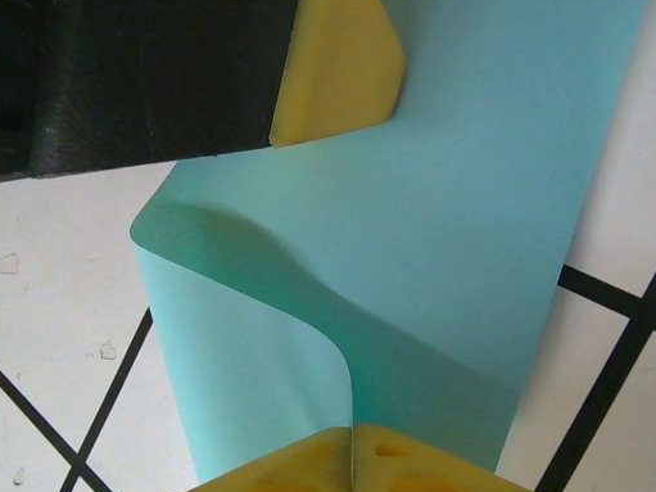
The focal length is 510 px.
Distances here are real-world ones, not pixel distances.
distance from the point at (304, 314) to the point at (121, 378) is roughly 6cm
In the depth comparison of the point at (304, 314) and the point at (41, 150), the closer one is the point at (41, 150).
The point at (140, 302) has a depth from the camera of 14cm.
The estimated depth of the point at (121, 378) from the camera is 13cm.
